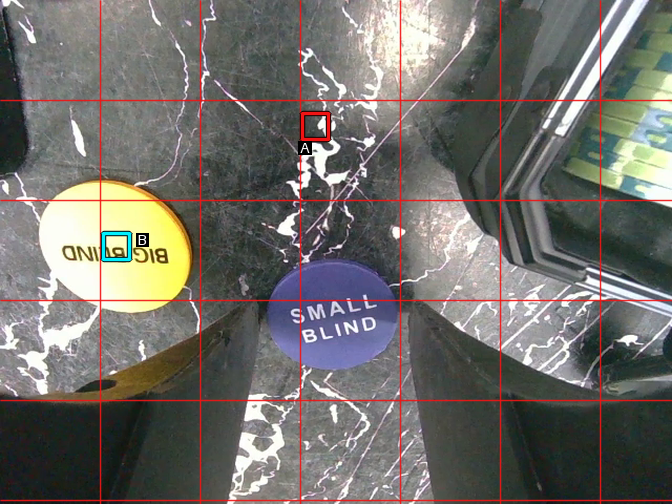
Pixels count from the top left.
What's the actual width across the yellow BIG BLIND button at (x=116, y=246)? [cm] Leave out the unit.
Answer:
4.8
